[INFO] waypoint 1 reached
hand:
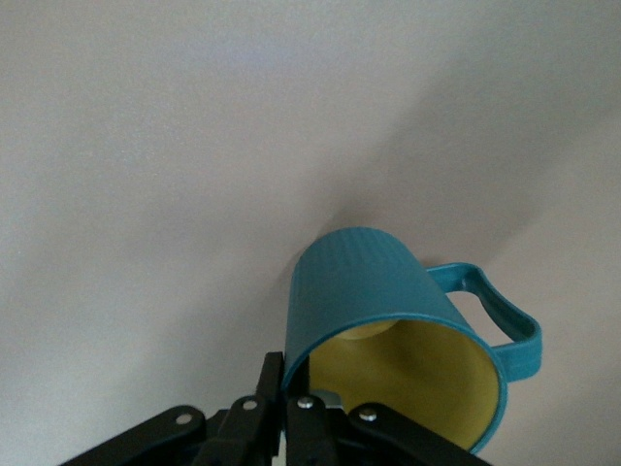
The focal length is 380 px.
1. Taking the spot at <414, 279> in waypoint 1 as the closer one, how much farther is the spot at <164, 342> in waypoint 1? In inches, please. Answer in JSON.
{"value_in": 3.5}
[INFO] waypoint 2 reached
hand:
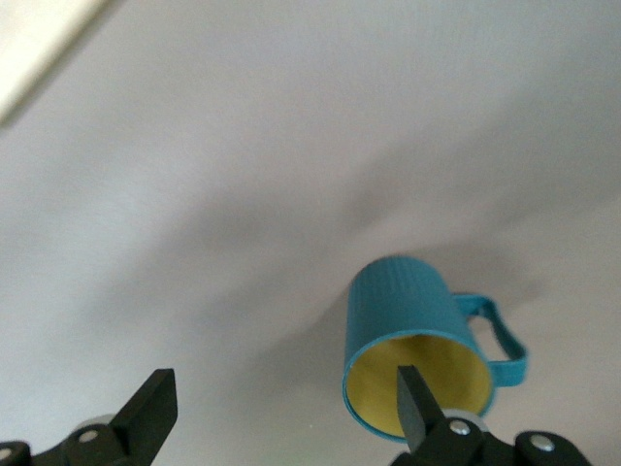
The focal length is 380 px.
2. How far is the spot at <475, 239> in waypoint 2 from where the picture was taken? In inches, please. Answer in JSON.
{"value_in": 10.1}
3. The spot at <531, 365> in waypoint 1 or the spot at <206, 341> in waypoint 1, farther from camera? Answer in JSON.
{"value": "spot at <206, 341> in waypoint 1"}
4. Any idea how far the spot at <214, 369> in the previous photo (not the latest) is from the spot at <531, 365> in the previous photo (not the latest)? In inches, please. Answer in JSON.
{"value_in": 7.5}
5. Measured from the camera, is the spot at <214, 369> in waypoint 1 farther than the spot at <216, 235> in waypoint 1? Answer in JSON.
{"value": true}
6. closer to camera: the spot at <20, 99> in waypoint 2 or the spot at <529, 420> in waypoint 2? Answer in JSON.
{"value": "spot at <20, 99> in waypoint 2"}
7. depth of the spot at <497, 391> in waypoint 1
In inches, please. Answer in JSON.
{"value_in": 5.5}
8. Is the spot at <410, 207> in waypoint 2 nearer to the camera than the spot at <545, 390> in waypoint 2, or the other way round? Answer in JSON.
{"value": "spot at <410, 207> in waypoint 2"}
